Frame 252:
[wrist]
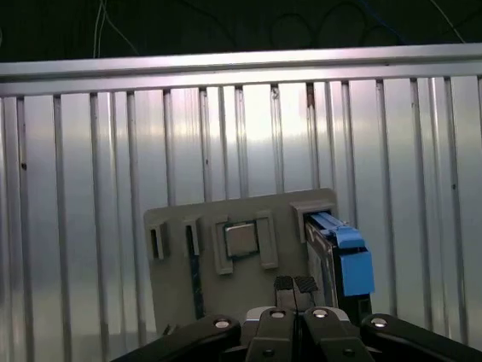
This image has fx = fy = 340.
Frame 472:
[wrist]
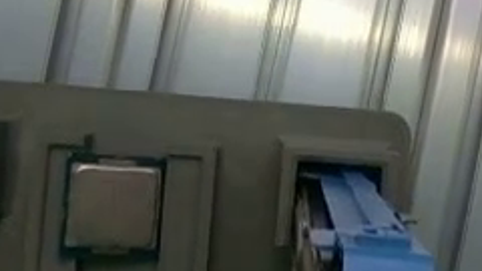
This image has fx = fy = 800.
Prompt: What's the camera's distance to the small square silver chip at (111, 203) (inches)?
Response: 11.2

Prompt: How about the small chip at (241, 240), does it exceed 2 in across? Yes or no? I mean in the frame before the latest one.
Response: no

